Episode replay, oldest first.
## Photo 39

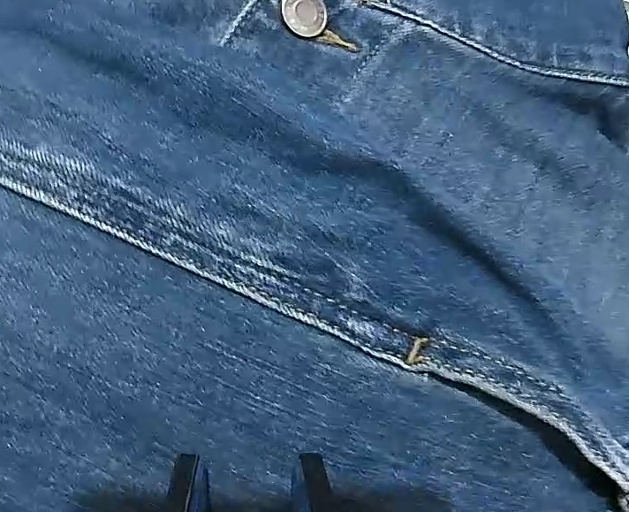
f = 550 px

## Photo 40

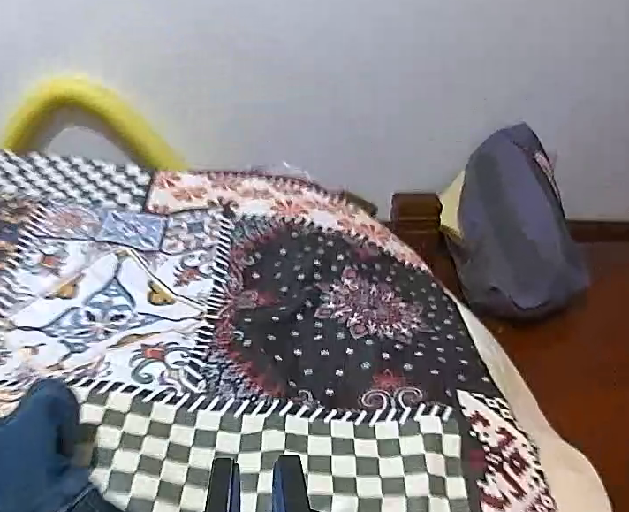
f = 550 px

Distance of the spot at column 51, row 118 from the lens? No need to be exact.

1.22 metres

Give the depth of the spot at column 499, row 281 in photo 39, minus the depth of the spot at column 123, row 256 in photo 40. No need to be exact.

-0.37 metres

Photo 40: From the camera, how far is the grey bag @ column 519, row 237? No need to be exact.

1.28 metres

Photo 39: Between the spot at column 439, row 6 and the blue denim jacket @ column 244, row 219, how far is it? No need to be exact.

0.11 metres

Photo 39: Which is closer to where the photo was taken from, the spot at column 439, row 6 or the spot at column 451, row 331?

the spot at column 451, row 331

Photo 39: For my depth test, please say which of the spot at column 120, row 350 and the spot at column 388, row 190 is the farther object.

the spot at column 388, row 190

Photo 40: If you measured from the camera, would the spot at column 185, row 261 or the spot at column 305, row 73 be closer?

the spot at column 185, row 261

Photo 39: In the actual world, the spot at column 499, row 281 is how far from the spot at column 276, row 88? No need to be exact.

0.08 metres

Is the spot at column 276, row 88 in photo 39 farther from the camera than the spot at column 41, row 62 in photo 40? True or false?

false

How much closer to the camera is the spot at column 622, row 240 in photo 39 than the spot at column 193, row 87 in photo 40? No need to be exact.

1.10 metres

